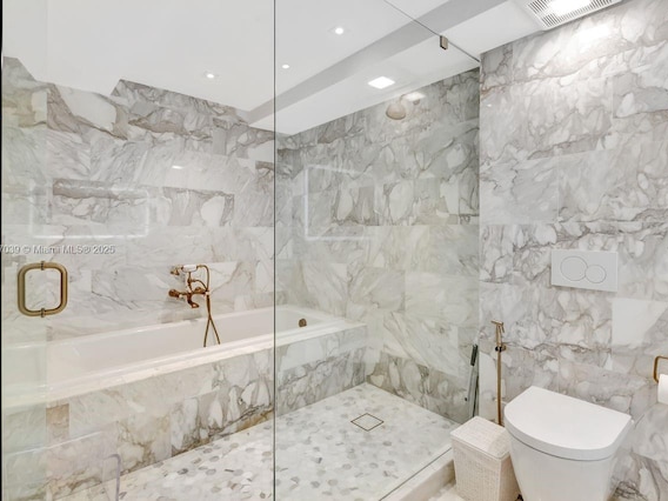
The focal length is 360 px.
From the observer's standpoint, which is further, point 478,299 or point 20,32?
point 478,299

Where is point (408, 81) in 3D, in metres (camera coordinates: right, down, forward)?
(0.44, -0.98, 2.10)

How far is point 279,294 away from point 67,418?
1.13 meters

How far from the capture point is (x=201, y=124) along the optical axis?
10.4 ft

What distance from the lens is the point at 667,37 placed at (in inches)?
59.3

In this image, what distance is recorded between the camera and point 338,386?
209 centimetres

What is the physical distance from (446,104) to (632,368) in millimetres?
1700

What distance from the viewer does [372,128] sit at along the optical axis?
6.77ft

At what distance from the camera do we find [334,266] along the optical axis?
1983mm

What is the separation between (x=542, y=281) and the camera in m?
1.90

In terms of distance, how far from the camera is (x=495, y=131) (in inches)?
81.5

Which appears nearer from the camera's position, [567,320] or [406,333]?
[567,320]

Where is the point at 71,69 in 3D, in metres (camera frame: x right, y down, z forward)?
(-1.62, -1.11, 2.30)

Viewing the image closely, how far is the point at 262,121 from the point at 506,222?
2.28m

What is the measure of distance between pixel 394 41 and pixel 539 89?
0.81 m

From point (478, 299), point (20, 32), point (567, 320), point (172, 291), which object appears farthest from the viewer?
point (172, 291)

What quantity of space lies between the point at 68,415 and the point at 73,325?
1062 mm

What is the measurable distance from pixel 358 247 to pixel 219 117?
2.00 meters

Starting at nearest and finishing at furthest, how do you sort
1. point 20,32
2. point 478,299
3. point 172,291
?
point 20,32 → point 478,299 → point 172,291

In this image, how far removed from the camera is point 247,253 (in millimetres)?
3444

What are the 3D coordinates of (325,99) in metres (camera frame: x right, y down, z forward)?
(-0.05, -0.83, 2.00)

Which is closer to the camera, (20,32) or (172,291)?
(20,32)

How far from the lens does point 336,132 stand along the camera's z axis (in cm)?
196
